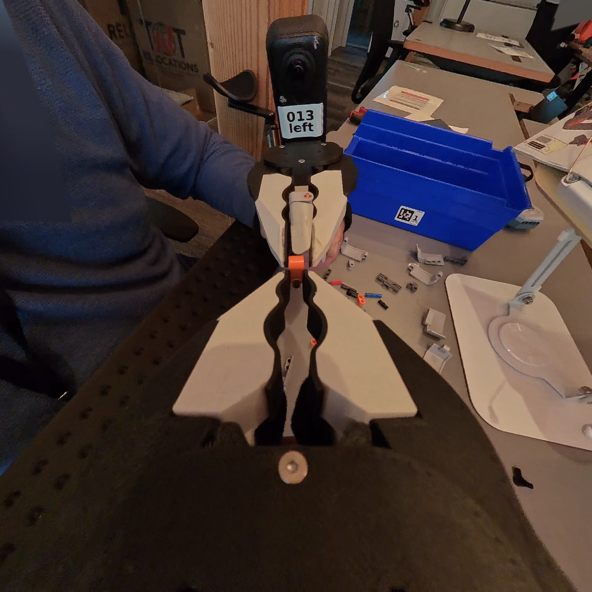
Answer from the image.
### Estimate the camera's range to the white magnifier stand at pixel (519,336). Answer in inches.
Approx. 13.0 in.

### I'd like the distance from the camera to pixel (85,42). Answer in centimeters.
Approx. 24.4 cm.

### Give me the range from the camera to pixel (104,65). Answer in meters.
Approx. 0.261 m.

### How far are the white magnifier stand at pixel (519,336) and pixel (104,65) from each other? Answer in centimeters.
Approx. 58.4 cm.

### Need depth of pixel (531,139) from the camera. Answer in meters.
Approx. 0.316 m.

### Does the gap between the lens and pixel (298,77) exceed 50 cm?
No.

